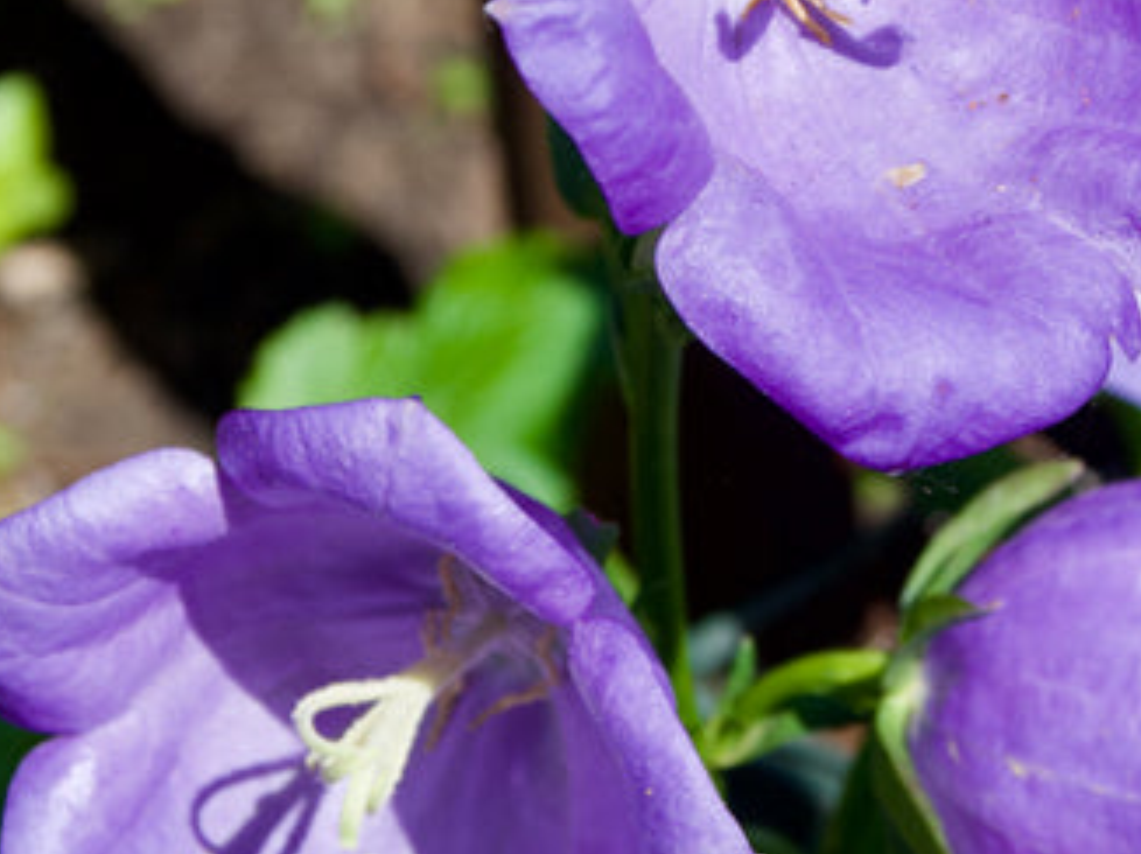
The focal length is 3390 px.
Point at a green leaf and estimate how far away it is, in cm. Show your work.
Location: (463, 358)
Opposite edges: (257, 355), (600, 358)
Span in pixels = √((600 − 257)² + (358 − 355)²) = 343 px
Actual span ≈ 2.9 cm
Distance = focal length × actual span / span in pixels = 3390 × 2.9 / 343 = 28.7 cm
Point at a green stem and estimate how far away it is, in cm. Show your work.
Location: (656, 477)
Opposite edges: (642, 278), (687, 726)
Span in pixels = √((687 − 642)² + (726 − 278)²) = 450 px
Actual span ≈ 2.7 cm
Distance = focal length × actual span / span in pixels = 3390 × 2.7 / 450 = 20.3 cm
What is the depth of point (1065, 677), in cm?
20.9
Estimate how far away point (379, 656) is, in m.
0.206
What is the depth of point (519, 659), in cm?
20.7
